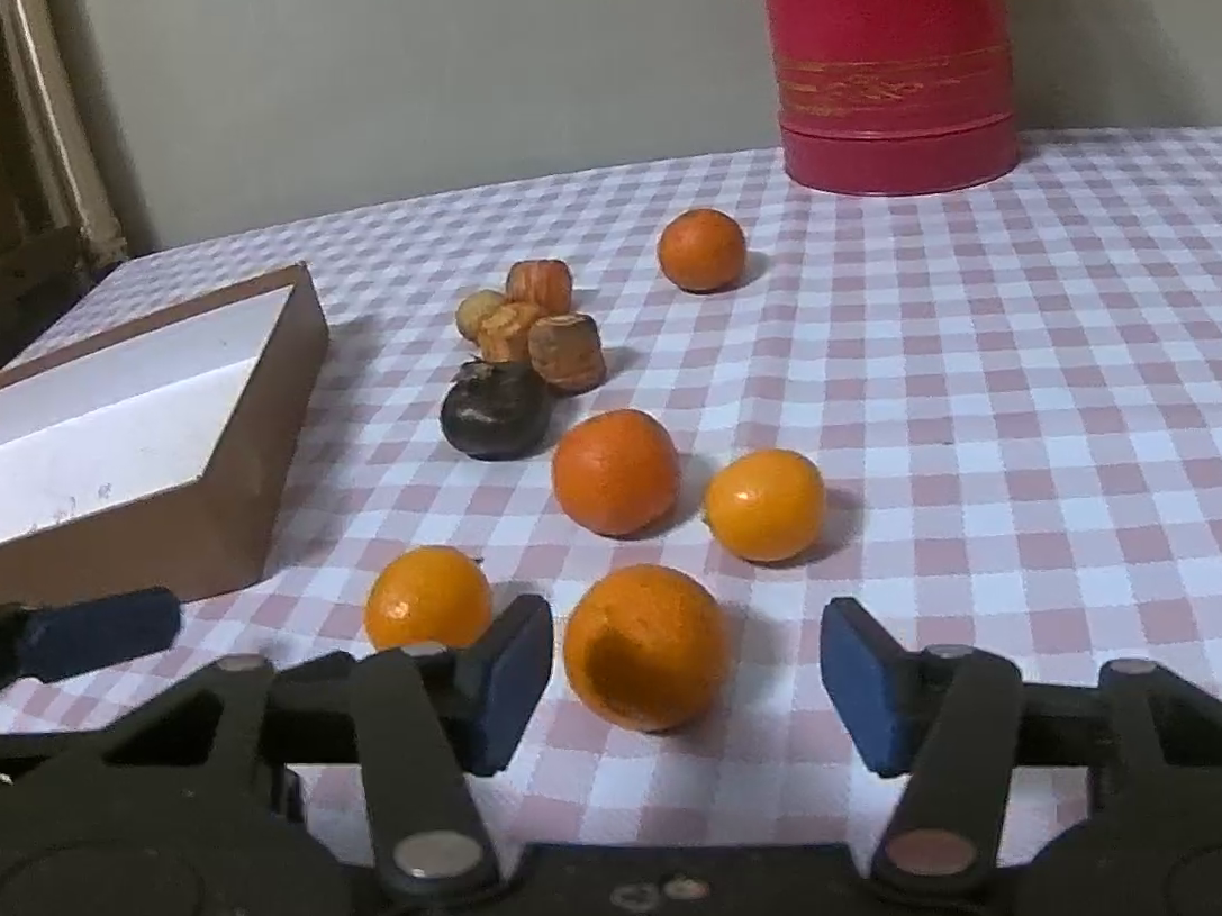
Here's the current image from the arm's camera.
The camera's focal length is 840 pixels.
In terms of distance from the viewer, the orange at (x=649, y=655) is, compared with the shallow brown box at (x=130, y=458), closer.
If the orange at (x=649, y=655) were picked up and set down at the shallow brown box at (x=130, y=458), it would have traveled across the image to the left.
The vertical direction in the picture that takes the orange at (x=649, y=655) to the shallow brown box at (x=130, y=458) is up.
